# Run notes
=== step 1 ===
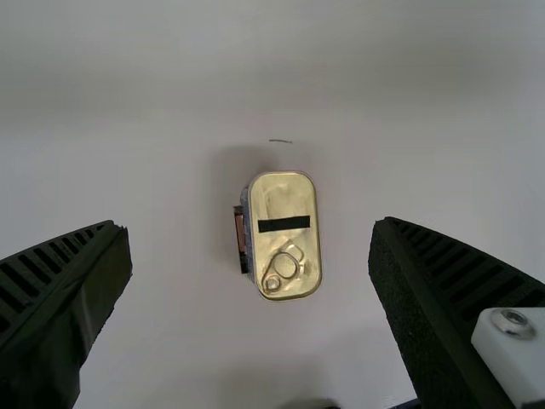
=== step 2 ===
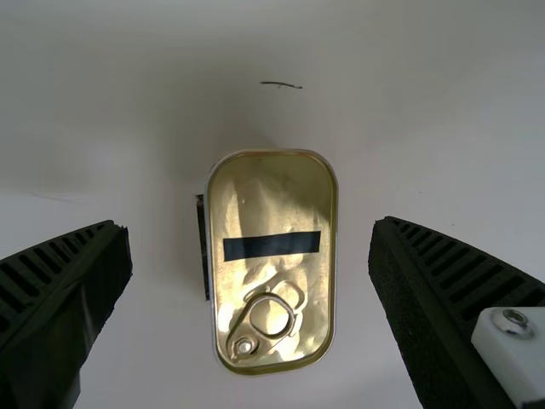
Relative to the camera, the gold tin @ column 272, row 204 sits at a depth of 13.8 cm.
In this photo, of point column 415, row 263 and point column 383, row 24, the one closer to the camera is point column 415, row 263.
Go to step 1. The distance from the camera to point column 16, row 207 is 25.0 cm.
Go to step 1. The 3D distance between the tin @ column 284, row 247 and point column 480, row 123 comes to 29.5 cm.
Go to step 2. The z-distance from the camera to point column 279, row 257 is 14.3 cm.
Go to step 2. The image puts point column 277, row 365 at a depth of 15.0 cm.
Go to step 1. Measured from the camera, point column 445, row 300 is 7.7 cm away.
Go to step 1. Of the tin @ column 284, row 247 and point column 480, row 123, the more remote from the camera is point column 480, row 123.
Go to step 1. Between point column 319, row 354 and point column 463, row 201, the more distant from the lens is point column 463, row 201.
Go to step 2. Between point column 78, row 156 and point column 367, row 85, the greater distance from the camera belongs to point column 367, row 85.
